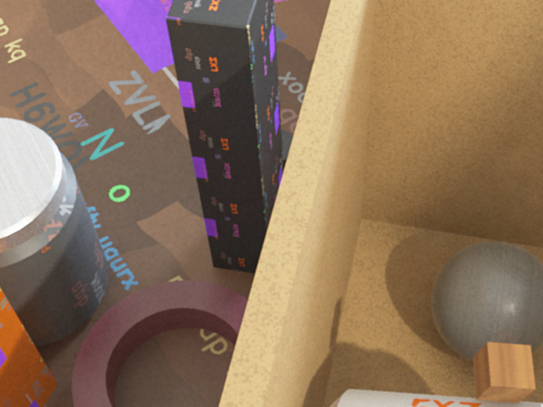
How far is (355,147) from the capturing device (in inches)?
16.38

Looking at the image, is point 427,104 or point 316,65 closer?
point 316,65

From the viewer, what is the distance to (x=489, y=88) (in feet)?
1.40

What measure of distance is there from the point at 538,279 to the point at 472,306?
0.04 metres

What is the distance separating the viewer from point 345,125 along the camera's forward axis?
0.35 m

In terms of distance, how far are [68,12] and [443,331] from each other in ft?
1.27

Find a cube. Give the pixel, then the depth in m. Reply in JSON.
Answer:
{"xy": [503, 372], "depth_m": 0.318}

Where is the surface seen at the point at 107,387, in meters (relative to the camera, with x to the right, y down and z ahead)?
(-0.087, 0.098, 0.466)

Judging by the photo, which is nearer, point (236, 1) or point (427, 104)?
point (236, 1)

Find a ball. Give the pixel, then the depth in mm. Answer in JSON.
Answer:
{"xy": [494, 298], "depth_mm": 433}

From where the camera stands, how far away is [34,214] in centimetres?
42.4

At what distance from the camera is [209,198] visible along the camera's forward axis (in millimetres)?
469

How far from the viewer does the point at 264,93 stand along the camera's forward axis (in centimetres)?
41.9

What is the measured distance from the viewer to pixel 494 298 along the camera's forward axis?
1.420 ft

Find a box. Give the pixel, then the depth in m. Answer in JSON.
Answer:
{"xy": [231, 119], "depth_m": 0.411}

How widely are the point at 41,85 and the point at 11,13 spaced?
0.08m

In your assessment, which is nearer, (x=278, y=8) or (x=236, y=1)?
(x=236, y=1)

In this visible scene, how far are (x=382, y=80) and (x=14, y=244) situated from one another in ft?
0.65

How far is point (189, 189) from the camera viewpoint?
0.56 m

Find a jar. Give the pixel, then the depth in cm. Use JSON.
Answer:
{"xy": [26, 222], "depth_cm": 42.2}

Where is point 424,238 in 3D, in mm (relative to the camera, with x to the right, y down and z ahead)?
(94, 22, 530)
